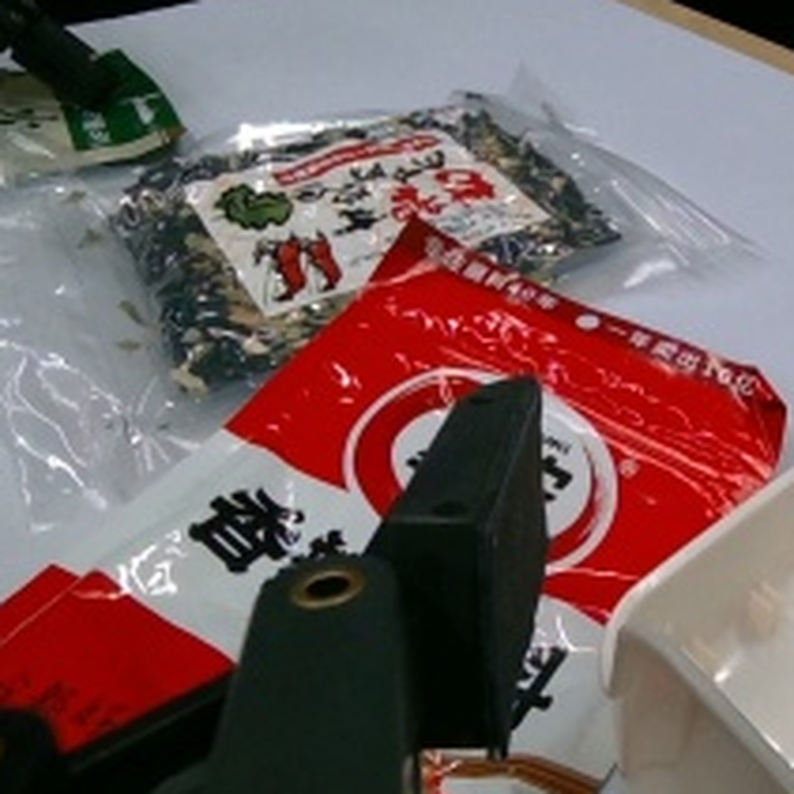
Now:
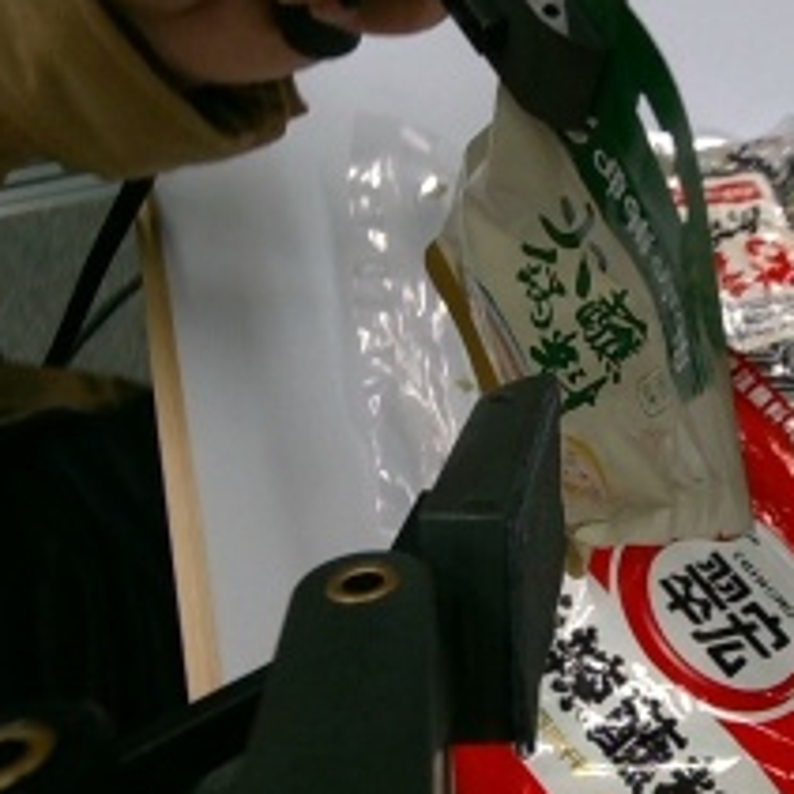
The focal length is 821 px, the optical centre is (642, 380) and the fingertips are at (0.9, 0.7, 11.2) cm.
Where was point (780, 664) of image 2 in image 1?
[569, 501]
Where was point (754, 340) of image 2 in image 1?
[465, 243]
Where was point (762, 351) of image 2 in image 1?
[475, 249]
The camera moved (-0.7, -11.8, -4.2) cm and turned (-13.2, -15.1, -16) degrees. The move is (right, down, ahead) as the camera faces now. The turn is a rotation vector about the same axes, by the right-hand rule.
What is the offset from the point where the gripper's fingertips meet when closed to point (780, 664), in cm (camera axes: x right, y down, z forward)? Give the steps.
In image 1: (569, 501)
Lens distortion: small
Corrected for the turn = (569, 501) rotated by (13.2, 15.1, 16) degrees = (781, 318)
Disparity in y = 318 − 664 = -346 px
Pixels from centre = 318 − 380 = -62 px
Depth = (focal length × move down − pixels from centre × move ahead) ÷ disparity = (821 × (-11.8) − (-62) × (-4.2)) ÷ (-346) = (-9687.8 − 260.4) ÷ (-346) = -9948.2 ÷ (-346) = 28.8 cm
Right of the camera = (x − centre x) × depth ÷ focal length = (780 − 642) × 28.8 ÷ 821 = 4.8 cm
Down from the camera = (y − centre y) × depth ÷ focal length = (664 − 380) × 28.8 ÷ 821 = 10.0 cm
From the fingertips = (right, down, depth) − fingertips = (4.8, 10.0, 28.8) − (0.9, 0.7, 11.2) = (3.9, 9.3, 17.6) cm
Is that point where the fingertips would close? no
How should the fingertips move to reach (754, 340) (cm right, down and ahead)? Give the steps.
In image 1: (465, 243)
Lens distortion: small
Corrected for the turn = (465, 243) rotated by (13.2, 15.1, 16) degrees = (752, 26)
Disparity in y = 26 − 340 = -314 px
Pixels from centre = 26 − 380 = -354 px
Depth = (focal length × move down − pixels from centre × move ahead) ÷ disparity = (821 × (-11.8) − (-354) × (-4.2)) ÷ (-314) = (-9687.8 − 1486.8) ÷ (-314) = -11174.6 ÷ (-314) = 35.6 cm
Right of the camera = (x − centre x) × depth ÷ focal length = (754 − 642) × 35.6 ÷ 821 = 4.9 cm
Down from the camera = (y − centre y) × depth ÷ focal length = (340 − 380) × 35.6 ÷ 821 = -1.7 cm
From the fingertips = (right, down, depth) − fingertips = (4.9, -1.7, 35.6) − (0.9, 0.7, 11.2) = (4.0, -2.4, 24.4) cm
Is that point where the fingertips would close? no
